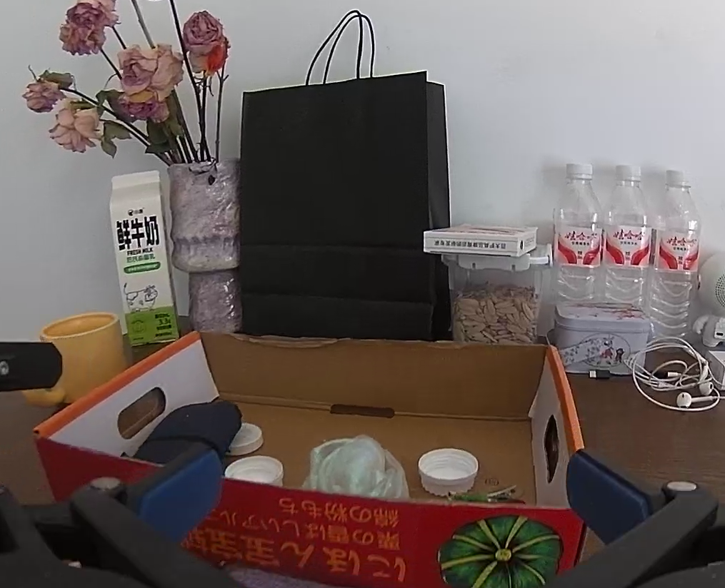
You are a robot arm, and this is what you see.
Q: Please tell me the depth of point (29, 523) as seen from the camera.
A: About 6.6 centimeters.
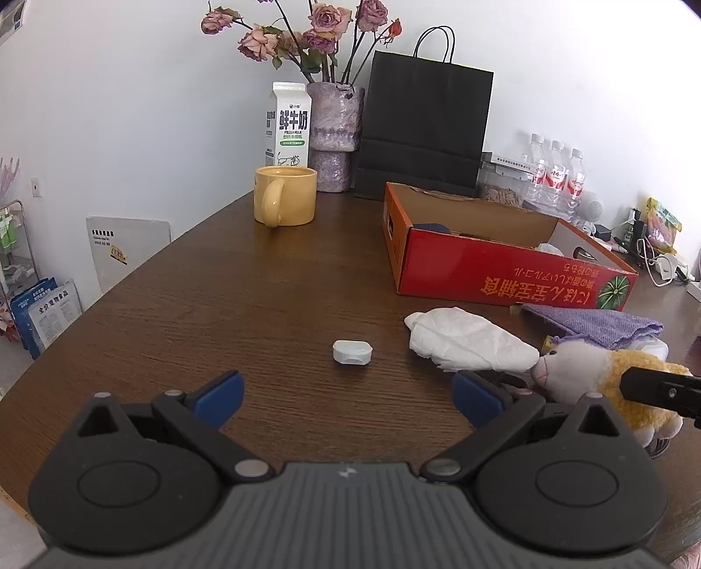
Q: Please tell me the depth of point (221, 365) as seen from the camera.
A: About 21.6 centimeters.
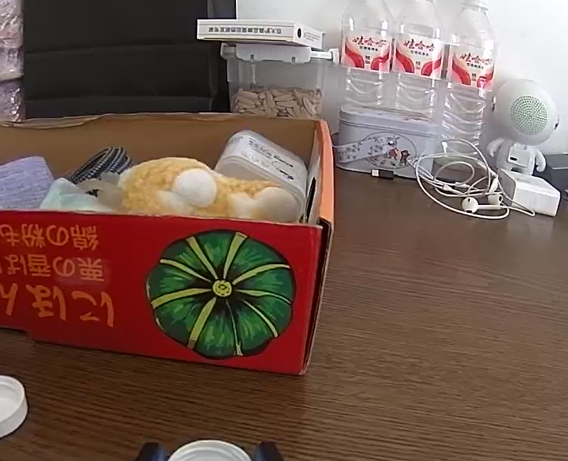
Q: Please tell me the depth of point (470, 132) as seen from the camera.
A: About 57.6 centimeters.
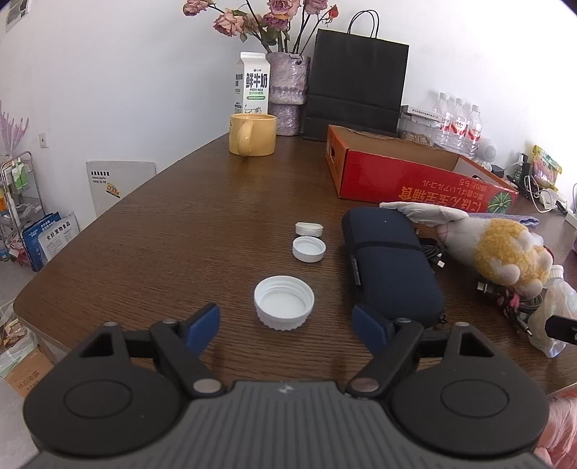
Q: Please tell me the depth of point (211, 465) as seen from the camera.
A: About 3.4 centimeters.
